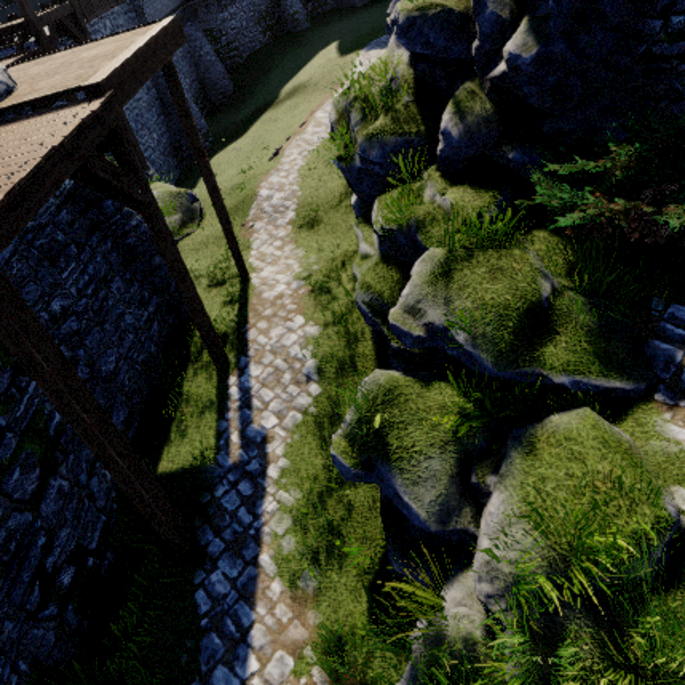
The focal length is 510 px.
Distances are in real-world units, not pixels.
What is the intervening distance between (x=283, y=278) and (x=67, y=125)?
6.99 meters

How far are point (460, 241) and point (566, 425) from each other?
308cm

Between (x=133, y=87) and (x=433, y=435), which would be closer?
(x=433, y=435)

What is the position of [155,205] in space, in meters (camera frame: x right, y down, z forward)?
(-3.17, -2.32, 8.21)

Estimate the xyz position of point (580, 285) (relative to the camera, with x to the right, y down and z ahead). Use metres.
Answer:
(2.97, -0.75, 6.85)

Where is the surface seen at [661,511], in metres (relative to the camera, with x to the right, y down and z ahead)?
(2.62, 1.40, 4.66)

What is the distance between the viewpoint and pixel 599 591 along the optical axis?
4.71 m

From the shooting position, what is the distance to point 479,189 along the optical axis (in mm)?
8093

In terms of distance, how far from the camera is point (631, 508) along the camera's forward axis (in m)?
4.92

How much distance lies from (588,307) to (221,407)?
6.66 metres

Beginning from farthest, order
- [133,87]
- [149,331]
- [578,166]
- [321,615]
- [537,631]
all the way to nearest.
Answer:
[149,331], [133,87], [321,615], [578,166], [537,631]

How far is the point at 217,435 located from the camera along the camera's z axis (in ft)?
31.5

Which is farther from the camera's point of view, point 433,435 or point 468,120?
point 468,120

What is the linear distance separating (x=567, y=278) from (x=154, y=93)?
80.3ft

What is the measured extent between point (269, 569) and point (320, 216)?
32.5ft

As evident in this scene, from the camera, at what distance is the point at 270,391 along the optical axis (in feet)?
32.8

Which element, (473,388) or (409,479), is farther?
(473,388)

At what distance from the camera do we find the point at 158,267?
11.3 meters

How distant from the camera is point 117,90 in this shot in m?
7.30

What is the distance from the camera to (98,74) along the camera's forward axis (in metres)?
7.22

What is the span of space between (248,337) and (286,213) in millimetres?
5733

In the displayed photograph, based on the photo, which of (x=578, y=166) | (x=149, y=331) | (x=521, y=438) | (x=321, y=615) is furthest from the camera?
(x=149, y=331)

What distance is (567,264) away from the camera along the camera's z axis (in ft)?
23.3
